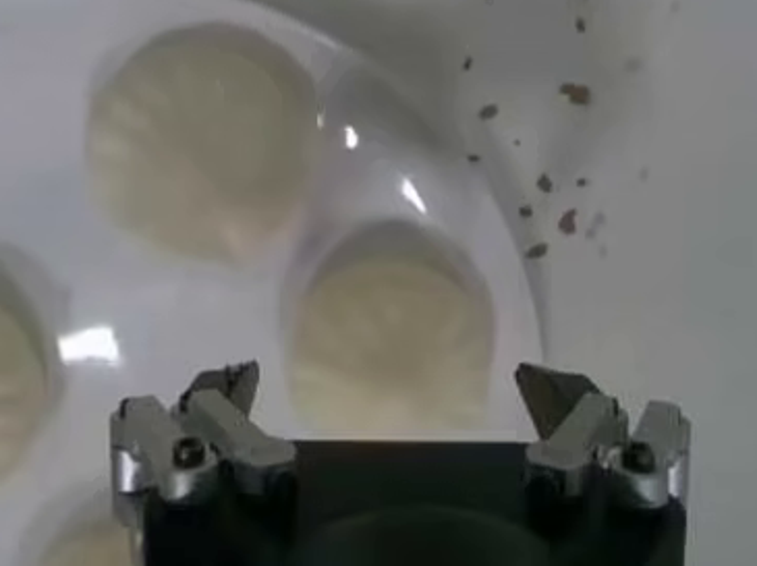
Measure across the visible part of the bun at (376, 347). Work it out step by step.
Real size: about 8.4 cm
Edges: (293, 347), (492, 347)
Apparent size = 492 - 293 = 199 px
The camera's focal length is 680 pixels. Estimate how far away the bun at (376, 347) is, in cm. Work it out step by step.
Depth = focal length * real size / apparent size = 680 * 8.4 / 199 = 28.7 cm
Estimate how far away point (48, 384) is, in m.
0.26
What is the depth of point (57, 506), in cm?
26.5
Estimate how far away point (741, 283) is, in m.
0.32
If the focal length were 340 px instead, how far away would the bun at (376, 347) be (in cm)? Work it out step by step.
Depth = focal length * real size / apparent size = 340 * 8.4 / 199 = 14.4 cm
